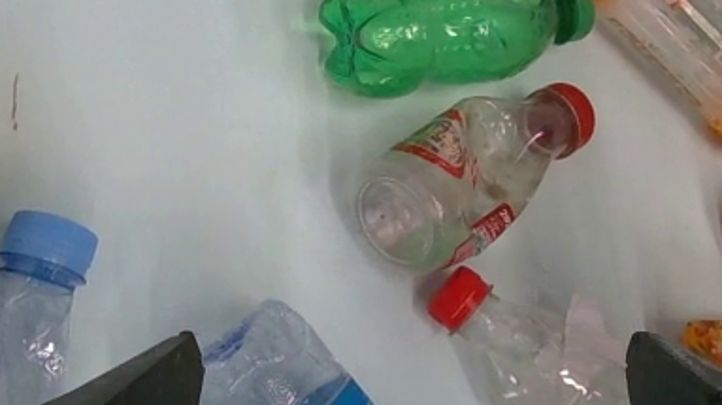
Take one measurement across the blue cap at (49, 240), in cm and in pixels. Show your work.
True size: about 1.8 cm
Edge pixels: (43, 260), (58, 216)
Size in the image = sqrt((58 - 43)^2 + (260 - 216)^2) = 46 px
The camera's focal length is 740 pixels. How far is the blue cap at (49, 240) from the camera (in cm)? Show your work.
Depth = focal length * true size / size in the image = 740 * 1.8 / 46 = 29.0 cm
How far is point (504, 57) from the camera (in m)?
0.386
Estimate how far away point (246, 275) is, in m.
0.335
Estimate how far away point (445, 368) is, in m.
0.369
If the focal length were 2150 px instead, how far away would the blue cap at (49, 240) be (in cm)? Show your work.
Depth = focal length * true size / size in the image = 2150 * 1.8 / 46 = 84.1 cm
